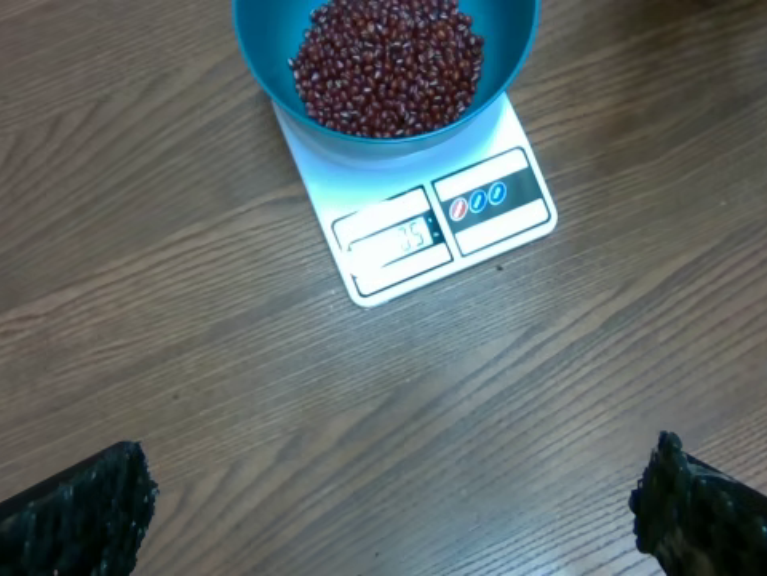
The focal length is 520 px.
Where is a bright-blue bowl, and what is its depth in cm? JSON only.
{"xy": [270, 47], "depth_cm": 31.4}
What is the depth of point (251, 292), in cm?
36.5
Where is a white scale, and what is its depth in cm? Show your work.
Pixel: (427, 210)
Opposite edges: (315, 211), (521, 128)
Size in the image = √((521 - 315)² + (211 - 128)²) = 222 px
Real size ≈ 15.2 cm
Distance = focal length × real size / size in the image = 520 × 15.2 / 222 = 35.6 cm
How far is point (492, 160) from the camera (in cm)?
35.5
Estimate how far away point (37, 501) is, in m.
0.069
